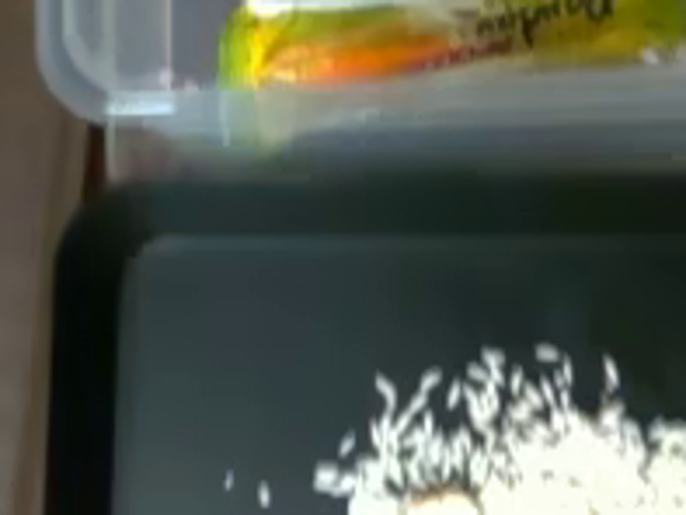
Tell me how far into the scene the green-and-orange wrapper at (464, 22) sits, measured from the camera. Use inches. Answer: 12.6 in.
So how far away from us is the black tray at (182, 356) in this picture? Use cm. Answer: 33.0 cm.
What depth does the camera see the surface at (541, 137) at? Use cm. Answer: 30.8 cm.
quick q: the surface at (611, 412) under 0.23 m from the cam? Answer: No.
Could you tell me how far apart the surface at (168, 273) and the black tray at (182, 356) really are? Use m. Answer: 0.025 m.
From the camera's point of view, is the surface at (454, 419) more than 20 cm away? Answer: Yes.
